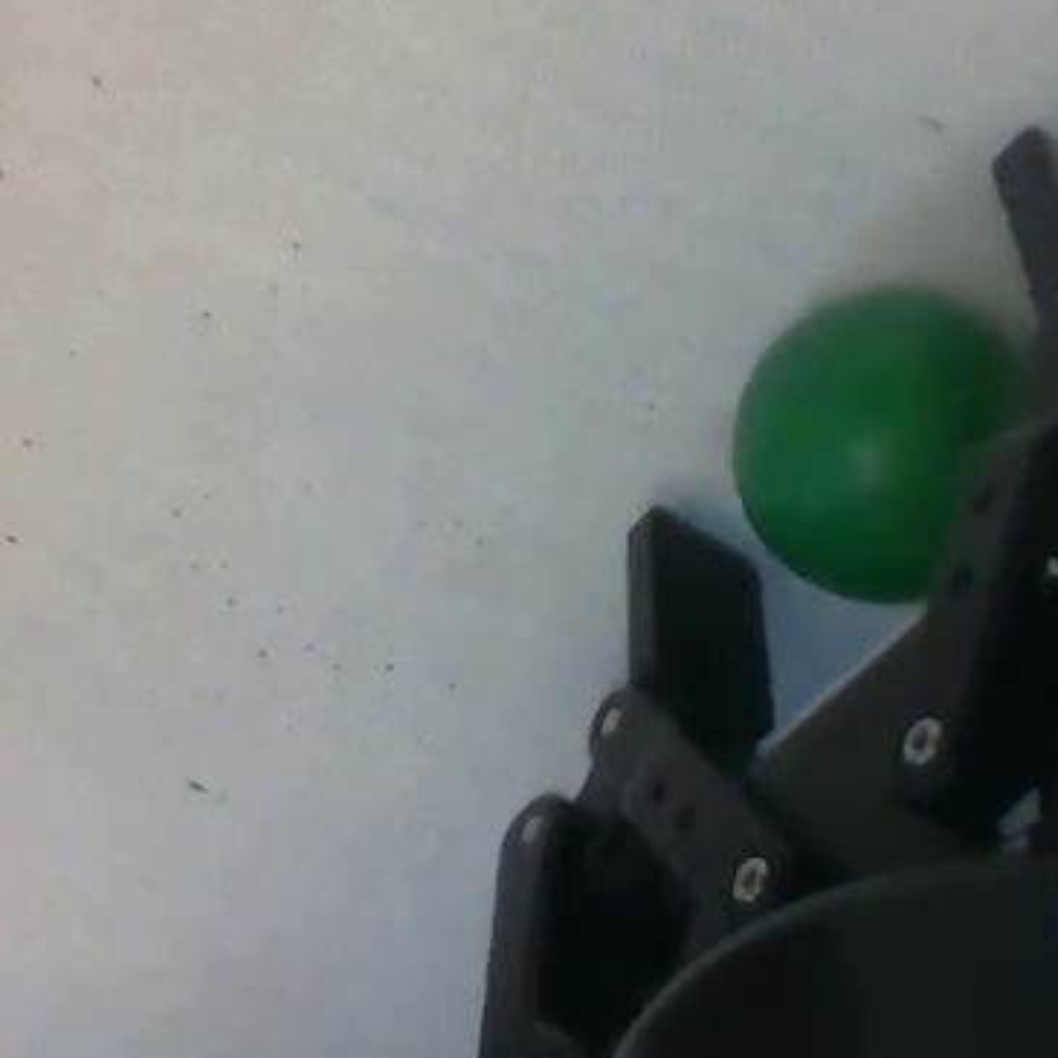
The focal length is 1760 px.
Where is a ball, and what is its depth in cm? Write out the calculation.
Pixel: (871, 447)
Edges: (794, 571), (934, 291)
Apparent size = sqrt((934 - 794)**2 + (571 - 291)**2) = 313 px
Physical size ~ 4.2 cm
Distance = focal length * physical size / apparent size = 1760 * 4.2 / 313 = 23.6 cm
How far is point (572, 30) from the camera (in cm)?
23.4
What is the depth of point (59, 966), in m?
0.353
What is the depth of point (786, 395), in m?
0.233
